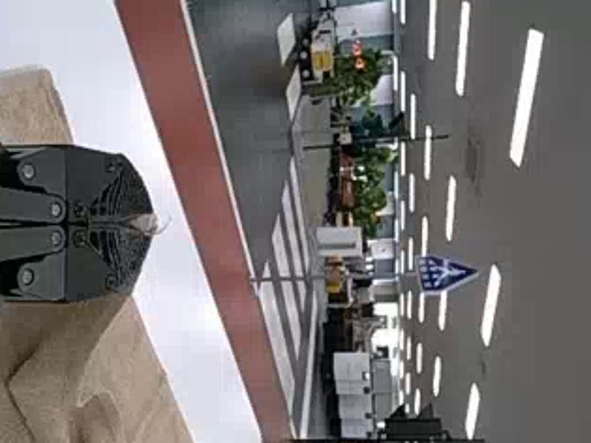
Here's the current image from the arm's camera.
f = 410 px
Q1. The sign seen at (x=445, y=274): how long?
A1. Roughly 0.47 m

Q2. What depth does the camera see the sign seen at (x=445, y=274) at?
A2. Roughly 3.45 m

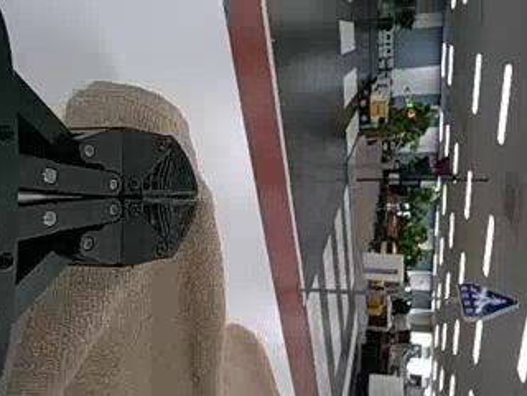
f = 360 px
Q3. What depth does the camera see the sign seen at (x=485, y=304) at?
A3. Roughly 3.13 m

